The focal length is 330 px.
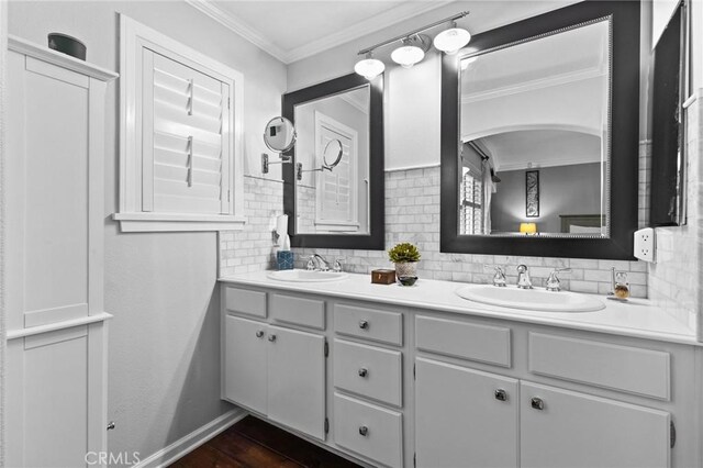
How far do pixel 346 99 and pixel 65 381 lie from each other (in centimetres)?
221

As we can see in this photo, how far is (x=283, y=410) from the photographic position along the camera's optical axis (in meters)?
1.91

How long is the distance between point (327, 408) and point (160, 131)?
177 cm

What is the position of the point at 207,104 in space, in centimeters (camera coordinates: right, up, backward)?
(-91, 82, -211)

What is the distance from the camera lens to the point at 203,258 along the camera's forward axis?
2113 millimetres

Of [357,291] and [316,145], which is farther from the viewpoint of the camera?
[316,145]

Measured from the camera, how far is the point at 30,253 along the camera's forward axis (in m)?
1.12

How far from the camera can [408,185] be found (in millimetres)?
2207

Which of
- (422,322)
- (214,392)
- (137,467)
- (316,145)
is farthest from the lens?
(316,145)

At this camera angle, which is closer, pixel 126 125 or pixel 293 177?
pixel 126 125

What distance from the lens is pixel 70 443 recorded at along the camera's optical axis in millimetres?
1231

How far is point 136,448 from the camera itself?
176 cm

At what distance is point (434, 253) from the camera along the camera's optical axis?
210 cm

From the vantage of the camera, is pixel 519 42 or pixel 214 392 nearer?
pixel 519 42

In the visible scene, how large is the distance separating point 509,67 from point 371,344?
168cm

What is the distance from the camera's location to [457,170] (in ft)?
6.64

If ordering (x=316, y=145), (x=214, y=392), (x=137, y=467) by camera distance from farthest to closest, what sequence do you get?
(x=316, y=145), (x=214, y=392), (x=137, y=467)

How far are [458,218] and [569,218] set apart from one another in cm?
56

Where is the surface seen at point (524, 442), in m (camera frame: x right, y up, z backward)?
(0.65, -0.78, -1.25)

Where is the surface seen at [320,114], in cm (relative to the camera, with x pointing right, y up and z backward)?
(-24, 92, -258)

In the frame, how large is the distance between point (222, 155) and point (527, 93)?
1872 millimetres

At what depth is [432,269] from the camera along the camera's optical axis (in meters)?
2.10

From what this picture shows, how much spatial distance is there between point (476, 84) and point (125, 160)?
1.97m
